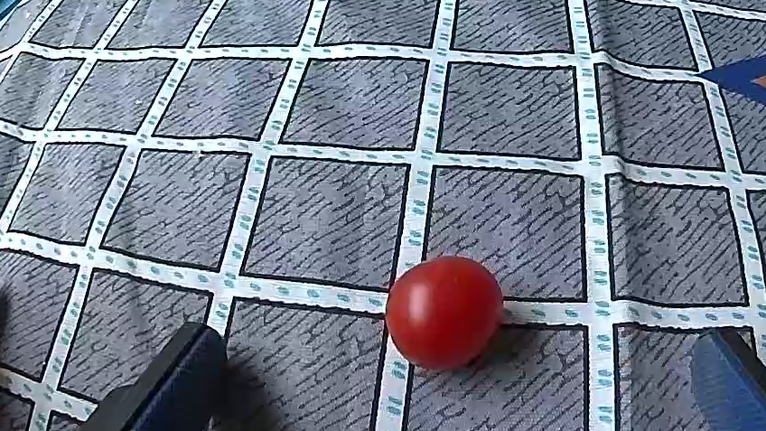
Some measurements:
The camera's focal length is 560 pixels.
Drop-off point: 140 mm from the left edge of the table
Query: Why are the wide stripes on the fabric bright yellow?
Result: They aren't yellow; they're white with small teal marks.
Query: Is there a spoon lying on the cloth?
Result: No, there isn't.
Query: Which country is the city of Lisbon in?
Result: Portugal
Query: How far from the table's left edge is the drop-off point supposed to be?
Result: The drop-off point is supposed to be 140 mm from the left edge.
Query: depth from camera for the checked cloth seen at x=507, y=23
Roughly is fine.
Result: Roughly 0.17 metres from the viewpoint.
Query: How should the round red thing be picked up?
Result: Grip it gently around its sides so it doesn't get squashed or roll away.
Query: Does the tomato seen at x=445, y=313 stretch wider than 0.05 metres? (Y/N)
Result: N
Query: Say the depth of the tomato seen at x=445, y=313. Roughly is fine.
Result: 0.10 metres from the camera.
